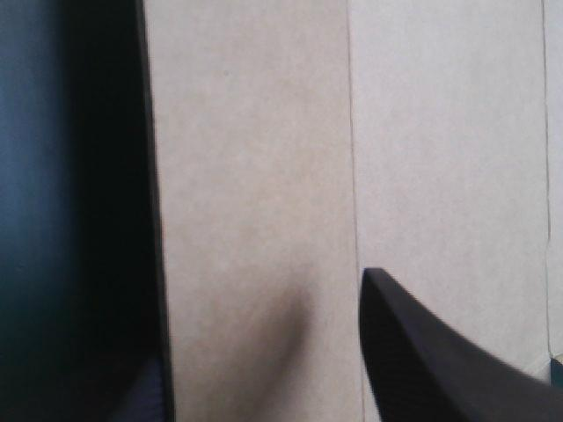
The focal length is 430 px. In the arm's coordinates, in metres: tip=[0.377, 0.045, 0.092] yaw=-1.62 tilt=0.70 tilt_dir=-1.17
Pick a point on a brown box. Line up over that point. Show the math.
Brown box: at (255, 176)
Where the gripper would land: (283, 303)
Offset right in the image ≈ -0.012 m
Offset up in the image ≈ 0.035 m
Image right, in the arm's axes = (cos(yaw), sin(yaw)) = (cos(-1.62), sin(-1.62)) = (-0.049, -0.999)
Image up, in the arm's axes = (-sin(yaw), cos(yaw)) = (0.999, -0.049)
Move = offset right × image right + offset up × image up = -0.012 × (-0.049, -0.999) + 0.035 × (0.999, -0.049) = (0.036, 0.010) m
Target = tip + move = (0.377, 0.045) + (0.036, 0.010) = (0.413, 0.055) m
Distance to move = √(0.036² + 0.010²) = 0.037 m
Lined up before moving (within 0.02 m)? 0.037 ≥ 0.02, so no
